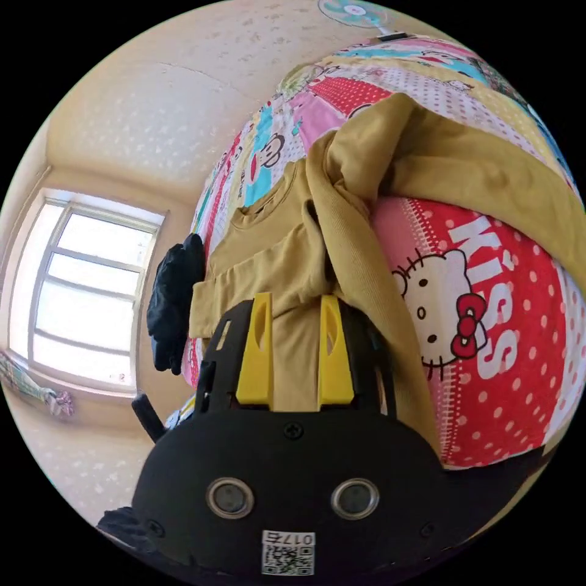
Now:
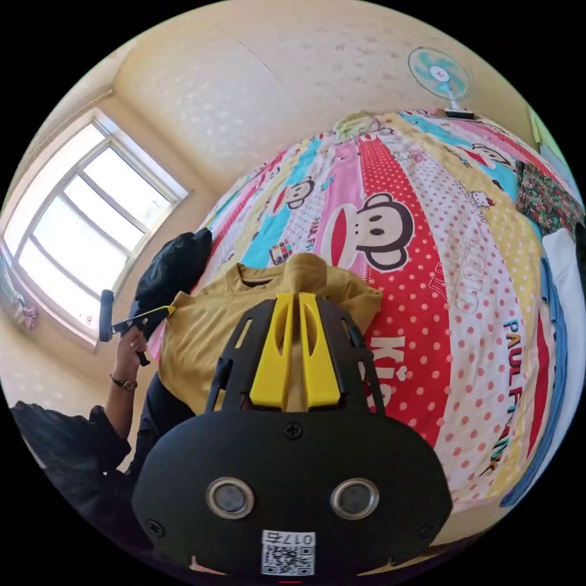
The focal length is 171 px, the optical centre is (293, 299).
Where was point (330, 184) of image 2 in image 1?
[300, 126]
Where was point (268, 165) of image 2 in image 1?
[229, 152]
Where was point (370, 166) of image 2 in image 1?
[334, 94]
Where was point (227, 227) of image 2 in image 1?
[212, 221]
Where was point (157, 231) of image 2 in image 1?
[149, 264]
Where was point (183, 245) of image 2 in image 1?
[174, 259]
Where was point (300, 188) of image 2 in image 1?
[270, 147]
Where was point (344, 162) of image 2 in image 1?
[304, 106]
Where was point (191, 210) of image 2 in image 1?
[174, 230]
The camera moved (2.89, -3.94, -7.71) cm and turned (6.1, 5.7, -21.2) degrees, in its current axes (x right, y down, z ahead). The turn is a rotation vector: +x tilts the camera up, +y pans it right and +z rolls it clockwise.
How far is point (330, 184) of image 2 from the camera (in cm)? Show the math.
Same point in image 1: (300, 126)
Lens distortion: too large to triangulate
Depth by eye: about 44.2 cm
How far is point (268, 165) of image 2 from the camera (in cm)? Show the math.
Same point in image 1: (229, 152)
Lens distortion: too large to triangulate
Depth by eye: about 106.5 cm
